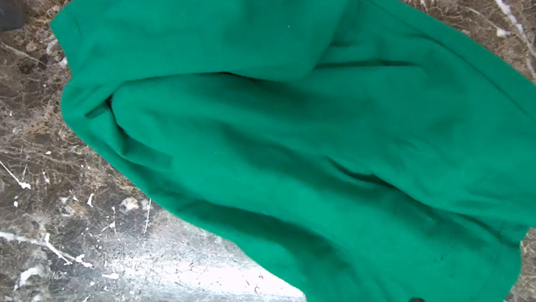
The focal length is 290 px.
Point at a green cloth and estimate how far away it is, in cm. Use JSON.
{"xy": [469, 164], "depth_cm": 23.3}
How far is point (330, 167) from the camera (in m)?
0.235
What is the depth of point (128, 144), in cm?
23.1
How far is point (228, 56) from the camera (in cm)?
21.1
